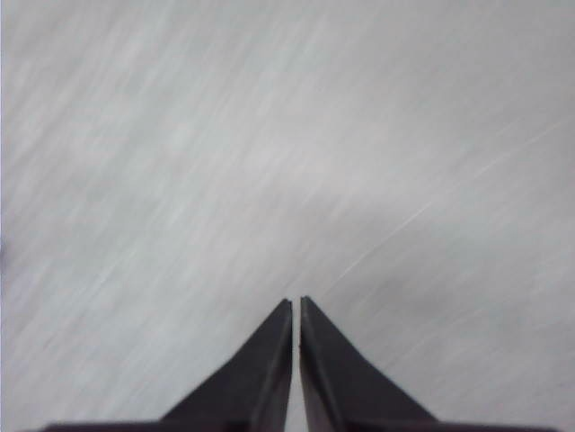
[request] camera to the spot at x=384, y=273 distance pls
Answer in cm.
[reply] The camera is 31.3cm from the spot at x=384, y=273.
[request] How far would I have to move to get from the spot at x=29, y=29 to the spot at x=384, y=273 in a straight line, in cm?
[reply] Best guess: 47.0cm.
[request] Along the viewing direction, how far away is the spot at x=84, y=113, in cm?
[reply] Depth: 39.6cm.
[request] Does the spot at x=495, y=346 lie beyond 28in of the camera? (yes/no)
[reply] no
